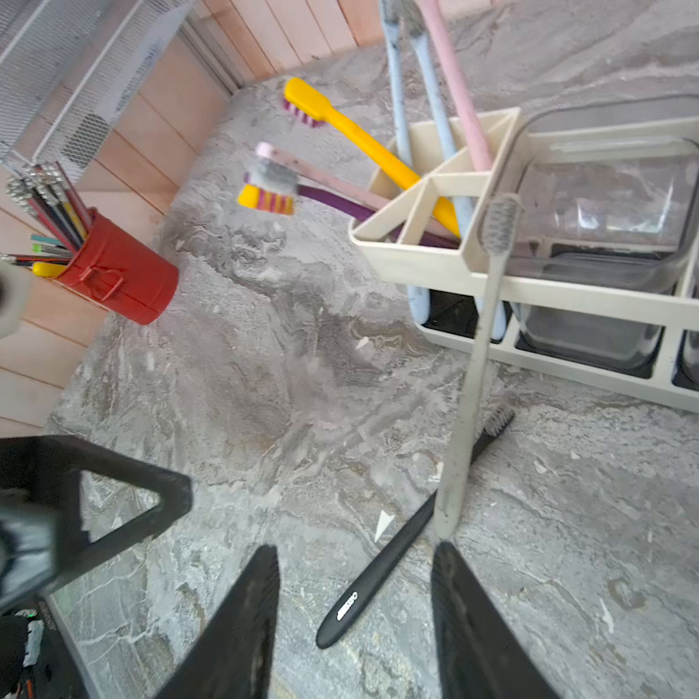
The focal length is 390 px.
TCP centering move for the cream toothbrush at pixel [502, 214] ... right: 0.065 m; up: 0.058 m
the pink toothbrush at pixel [440, 35] lateral side relative to the gripper ... right
the black toothbrush at pixel [351, 605] from gripper fingertips ... 0.189 m
